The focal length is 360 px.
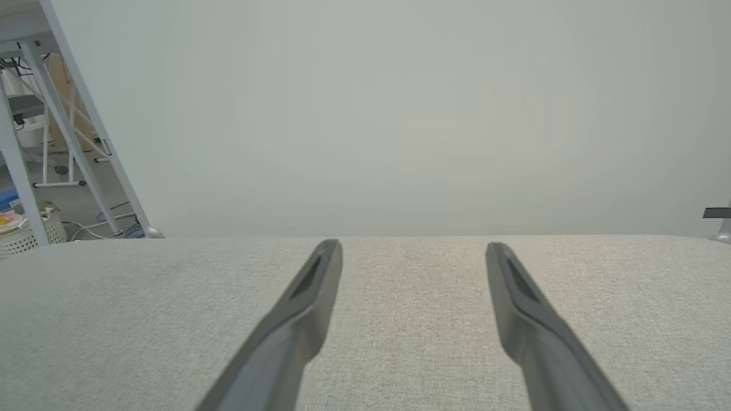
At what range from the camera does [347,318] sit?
0.328m

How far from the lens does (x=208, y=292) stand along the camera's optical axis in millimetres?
397

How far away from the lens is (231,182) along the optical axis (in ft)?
2.549

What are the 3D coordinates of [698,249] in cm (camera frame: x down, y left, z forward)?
(5.0, -37.6, 36.7)

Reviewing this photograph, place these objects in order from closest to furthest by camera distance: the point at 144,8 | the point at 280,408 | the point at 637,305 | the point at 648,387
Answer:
1. the point at 280,408
2. the point at 648,387
3. the point at 637,305
4. the point at 144,8

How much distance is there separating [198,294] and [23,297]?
239 mm

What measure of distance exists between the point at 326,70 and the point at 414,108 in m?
0.159

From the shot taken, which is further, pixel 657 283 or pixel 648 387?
pixel 657 283

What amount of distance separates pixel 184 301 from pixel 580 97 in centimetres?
59.8

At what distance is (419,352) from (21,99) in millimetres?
2920

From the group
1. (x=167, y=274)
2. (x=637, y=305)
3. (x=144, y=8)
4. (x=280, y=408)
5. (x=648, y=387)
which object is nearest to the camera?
(x=280, y=408)

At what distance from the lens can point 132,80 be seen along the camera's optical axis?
2.372 ft

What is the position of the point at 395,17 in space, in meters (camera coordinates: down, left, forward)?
(-0.283, -0.046, 0.549)

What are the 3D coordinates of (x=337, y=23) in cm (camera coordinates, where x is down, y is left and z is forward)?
(-28.3, 4.2, 57.5)

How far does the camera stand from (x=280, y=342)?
77 millimetres

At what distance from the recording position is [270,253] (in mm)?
467

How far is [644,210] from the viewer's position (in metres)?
0.577

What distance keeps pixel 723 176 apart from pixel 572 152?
0.245 meters

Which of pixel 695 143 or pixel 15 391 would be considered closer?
pixel 15 391

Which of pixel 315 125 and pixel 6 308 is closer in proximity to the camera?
pixel 6 308

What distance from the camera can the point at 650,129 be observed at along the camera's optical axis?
0.519m

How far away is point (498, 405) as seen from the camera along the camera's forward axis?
232mm

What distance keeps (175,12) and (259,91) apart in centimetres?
18.1
